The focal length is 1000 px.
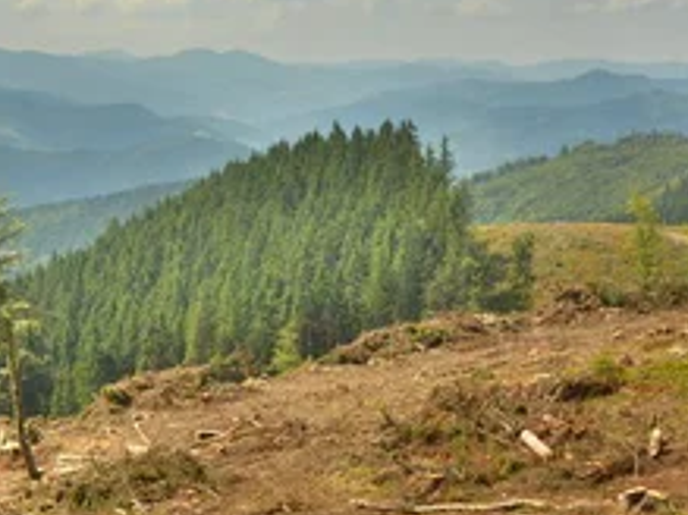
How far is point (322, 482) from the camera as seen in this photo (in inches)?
878

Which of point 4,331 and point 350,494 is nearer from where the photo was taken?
point 350,494

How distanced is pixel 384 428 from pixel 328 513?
5.50 meters

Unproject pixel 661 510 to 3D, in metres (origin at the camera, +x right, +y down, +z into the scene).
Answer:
(4.73, 3.81, 16.70)

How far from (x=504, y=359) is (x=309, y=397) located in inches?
253

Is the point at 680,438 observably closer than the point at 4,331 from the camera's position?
Yes

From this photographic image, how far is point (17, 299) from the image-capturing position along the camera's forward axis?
27.7 m

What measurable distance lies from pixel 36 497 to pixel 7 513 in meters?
2.01

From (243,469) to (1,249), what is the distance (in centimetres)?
978

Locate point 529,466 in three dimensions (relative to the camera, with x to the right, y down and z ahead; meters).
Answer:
(3.44, 3.96, 20.54)

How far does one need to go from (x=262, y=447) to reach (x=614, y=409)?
8.88 meters

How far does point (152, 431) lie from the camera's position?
32.6 m

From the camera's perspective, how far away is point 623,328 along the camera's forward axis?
3584 centimetres

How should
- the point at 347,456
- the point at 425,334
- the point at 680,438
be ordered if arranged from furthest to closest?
the point at 425,334 → the point at 347,456 → the point at 680,438

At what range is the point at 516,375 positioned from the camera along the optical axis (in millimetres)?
29693

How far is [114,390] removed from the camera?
40456 mm

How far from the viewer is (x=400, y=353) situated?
40.7 metres

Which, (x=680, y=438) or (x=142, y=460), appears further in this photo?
(x=142, y=460)

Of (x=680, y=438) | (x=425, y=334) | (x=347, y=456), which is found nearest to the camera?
(x=680, y=438)

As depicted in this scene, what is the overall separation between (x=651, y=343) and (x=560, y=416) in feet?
25.6

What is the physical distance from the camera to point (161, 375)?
140 feet

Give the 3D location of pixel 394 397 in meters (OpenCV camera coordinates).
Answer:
(1.33, 4.09, 30.85)

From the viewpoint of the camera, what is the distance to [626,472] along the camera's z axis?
19.0 m
